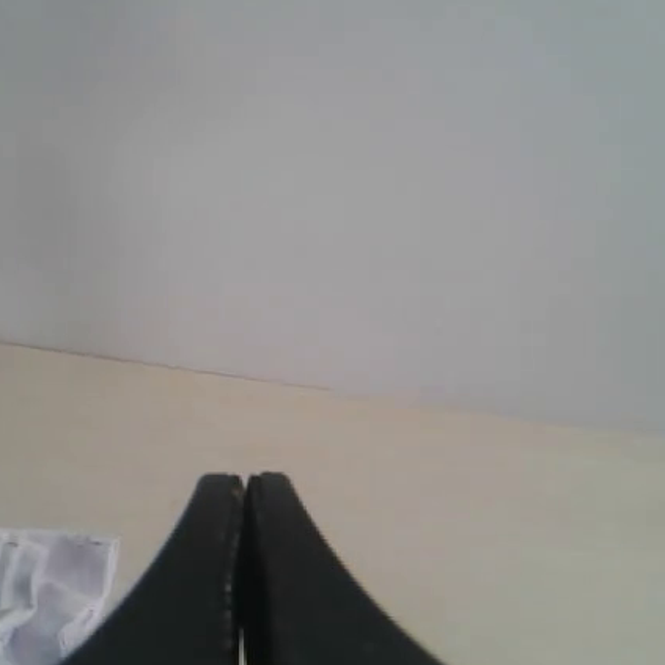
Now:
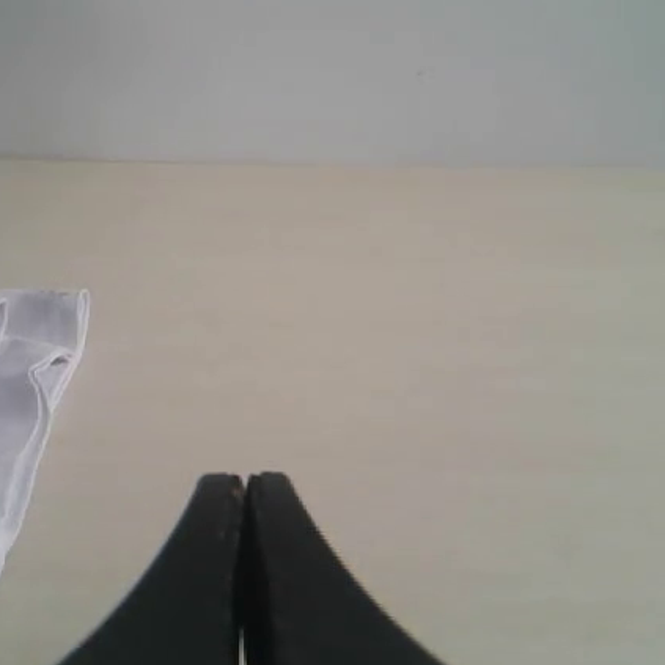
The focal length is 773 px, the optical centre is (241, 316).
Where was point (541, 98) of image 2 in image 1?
[541, 366]
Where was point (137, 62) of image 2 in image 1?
[184, 292]
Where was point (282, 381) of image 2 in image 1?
hidden
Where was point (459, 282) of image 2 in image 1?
[450, 553]
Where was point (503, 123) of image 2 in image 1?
[505, 381]
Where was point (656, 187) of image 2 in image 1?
[640, 458]
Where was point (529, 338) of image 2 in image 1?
[505, 631]
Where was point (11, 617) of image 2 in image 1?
out of view
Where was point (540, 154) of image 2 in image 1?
[537, 410]
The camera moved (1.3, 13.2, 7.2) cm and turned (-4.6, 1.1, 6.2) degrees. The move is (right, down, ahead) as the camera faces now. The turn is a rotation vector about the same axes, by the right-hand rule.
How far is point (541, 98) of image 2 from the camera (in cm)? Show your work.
In image 1: (541, 366)
Lens distortion: small
Corrected for the turn = (541, 366) rotated by (4.6, -1.1, -6.2) degrees = (524, 272)
Parallax in y = 272 - 98 = 174 px
Pixels from centre = 272 - 316 = -44 px
Depth = (focal length * move down - pixels from centre * move ahead) / parallax = (773 * 13.2 - (-44) * 7.2) / 174 = (10203.6 - (-316.8)) / 174 = 10520.4 / 174 = 60.5 cm
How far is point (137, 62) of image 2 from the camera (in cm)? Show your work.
In image 1: (184, 292)
Lens distortion: small
Corrected for the turn = (184, 292) rotated by (4.6, -1.1, -6.2) degrees = (163, 237)
Parallax in y = 237 - 62 = 175 px
Pixels from centre = 237 - 316 = -79 px
Depth = (focal length * move down - pixels from centre * move ahead) / parallax = (773 * 13.2 - (-79) * 7.2) / 175 = (10203.6 - (-568.8)) / 175 = 10772.4 / 175 = 61.6 cm
